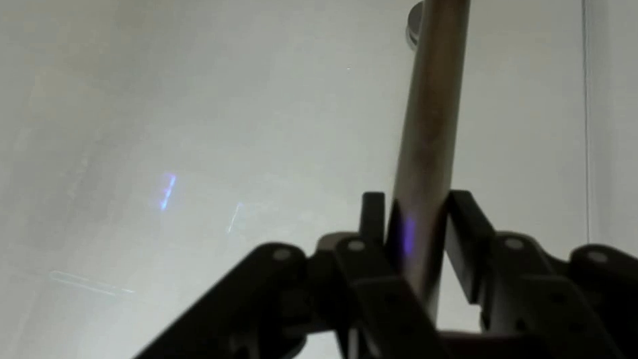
camera range to the spot at pixel (545,303):
10 cm
depth to the spot at pixel (421,268):
15 cm
depth to the spot at pixel (347,244):
13 cm
